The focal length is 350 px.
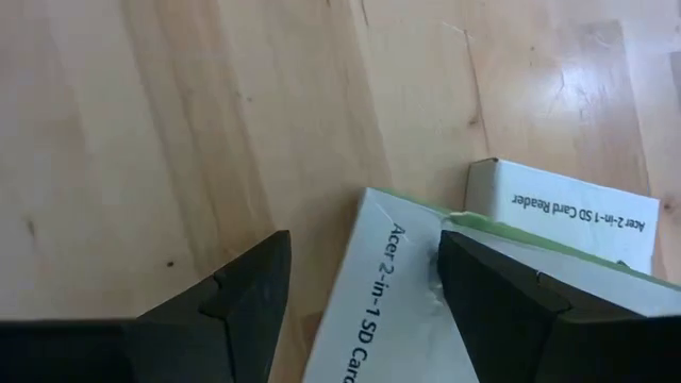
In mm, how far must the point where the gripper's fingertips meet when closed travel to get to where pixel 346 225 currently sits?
16

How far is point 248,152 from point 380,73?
0.054 metres

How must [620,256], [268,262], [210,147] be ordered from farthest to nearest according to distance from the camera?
1. [620,256]
2. [210,147]
3. [268,262]

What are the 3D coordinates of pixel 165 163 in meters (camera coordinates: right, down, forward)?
(-0.052, -0.008, 0.104)

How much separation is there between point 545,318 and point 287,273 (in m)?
0.063

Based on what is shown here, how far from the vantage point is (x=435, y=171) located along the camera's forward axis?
0.430 feet

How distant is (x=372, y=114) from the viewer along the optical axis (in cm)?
12.3

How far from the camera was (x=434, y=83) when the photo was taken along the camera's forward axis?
13.0 centimetres

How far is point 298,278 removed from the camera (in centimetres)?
11.6

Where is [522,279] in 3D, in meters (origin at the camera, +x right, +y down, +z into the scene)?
(0.040, 0.019, 0.074)

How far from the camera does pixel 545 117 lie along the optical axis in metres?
0.147

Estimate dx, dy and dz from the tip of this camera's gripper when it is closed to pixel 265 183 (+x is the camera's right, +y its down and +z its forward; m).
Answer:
(-0.034, -0.021, 0.003)

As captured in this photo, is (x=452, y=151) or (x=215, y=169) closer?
(x=215, y=169)

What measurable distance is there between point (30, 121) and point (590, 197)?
0.184 meters

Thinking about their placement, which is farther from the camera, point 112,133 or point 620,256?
point 620,256

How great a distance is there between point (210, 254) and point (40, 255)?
0.145 ft

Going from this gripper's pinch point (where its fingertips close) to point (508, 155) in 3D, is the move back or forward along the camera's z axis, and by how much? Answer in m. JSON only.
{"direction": "forward", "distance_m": 0.032}

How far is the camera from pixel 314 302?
117mm

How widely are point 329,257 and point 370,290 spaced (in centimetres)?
1.9

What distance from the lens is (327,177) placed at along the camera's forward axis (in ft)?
0.389

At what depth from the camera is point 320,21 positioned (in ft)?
0.381

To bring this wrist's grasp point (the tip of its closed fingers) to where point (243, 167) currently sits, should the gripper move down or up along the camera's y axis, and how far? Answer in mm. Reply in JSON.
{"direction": "up", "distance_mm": 26}

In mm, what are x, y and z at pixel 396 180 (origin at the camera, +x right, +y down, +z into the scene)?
(21, -4, 126)

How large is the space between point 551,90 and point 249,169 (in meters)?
0.130

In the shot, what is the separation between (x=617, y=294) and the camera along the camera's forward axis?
0.364 feet

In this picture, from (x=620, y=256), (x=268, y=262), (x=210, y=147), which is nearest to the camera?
(x=268, y=262)
